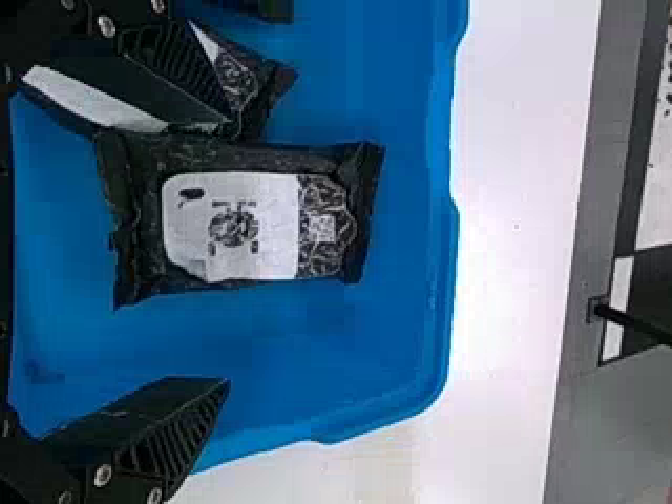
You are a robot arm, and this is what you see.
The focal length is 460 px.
How much jaw opening does the black packet near (242,215) require?

6.9cm

How far into the scene is the black packet near (242,215), counting from the camera?

21.6cm

What does the black packet near (242,215) measure lengthwise?

12.5cm

